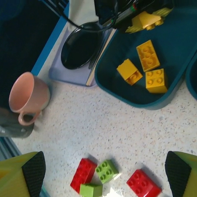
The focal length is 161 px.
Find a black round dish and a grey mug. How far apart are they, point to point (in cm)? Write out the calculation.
Black round dish: pixel (79, 46), depth ≈ 46.3 cm
Grey mug: pixel (3, 122), depth ≈ 41.7 cm
Offset across the image ≈ 28.7 cm
Depth offset = 46.3 - 41.7 = 4.6 cm
Total distance = √(offset across the image² + depth offset²) = √(28.7² + 4.6²) = 29.1 cm
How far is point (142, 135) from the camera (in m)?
0.30
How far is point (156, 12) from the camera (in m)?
0.24
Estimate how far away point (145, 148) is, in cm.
29.5
